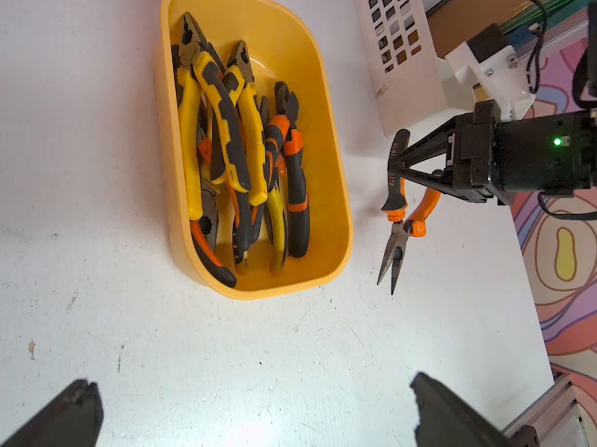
### On which side, left or right, of the fingers is the pliers at (407, 229)?
right

